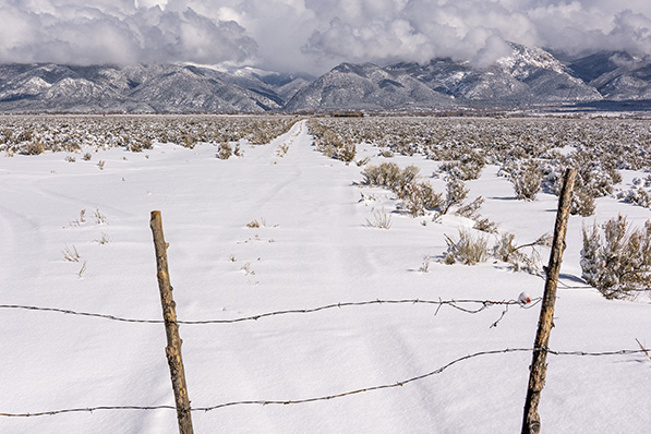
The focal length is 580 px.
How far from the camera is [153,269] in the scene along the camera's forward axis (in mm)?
7566

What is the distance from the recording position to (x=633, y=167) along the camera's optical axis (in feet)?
69.7

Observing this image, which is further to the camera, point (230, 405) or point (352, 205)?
point (352, 205)

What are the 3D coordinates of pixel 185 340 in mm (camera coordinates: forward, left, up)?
(5534, 1380, -1211)

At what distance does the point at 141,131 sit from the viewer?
41.3 meters

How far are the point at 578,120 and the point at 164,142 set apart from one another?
53582mm

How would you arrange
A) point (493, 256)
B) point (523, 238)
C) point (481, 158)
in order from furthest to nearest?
point (481, 158) → point (523, 238) → point (493, 256)

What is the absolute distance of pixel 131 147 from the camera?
1036 inches

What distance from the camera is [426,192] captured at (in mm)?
12075

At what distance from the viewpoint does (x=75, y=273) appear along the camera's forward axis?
23.9 feet

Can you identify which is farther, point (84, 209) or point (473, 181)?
point (473, 181)

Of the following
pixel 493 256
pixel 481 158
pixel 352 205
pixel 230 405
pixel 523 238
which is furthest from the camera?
pixel 481 158

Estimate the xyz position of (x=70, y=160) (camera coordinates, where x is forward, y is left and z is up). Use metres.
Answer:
(20.82, 9.67, 2.13)

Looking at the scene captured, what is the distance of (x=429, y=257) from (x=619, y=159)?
1763 centimetres

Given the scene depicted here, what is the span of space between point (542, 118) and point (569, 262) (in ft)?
261

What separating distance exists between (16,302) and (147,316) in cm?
169

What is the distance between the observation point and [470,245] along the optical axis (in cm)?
805

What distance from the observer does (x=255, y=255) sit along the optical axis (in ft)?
27.6

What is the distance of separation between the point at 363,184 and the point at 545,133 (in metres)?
28.0

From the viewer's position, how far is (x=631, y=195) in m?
14.1

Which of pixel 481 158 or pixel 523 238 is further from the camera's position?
pixel 481 158

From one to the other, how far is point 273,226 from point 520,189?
658cm

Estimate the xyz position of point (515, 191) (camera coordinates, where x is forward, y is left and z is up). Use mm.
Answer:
(15152, -4627, 641)
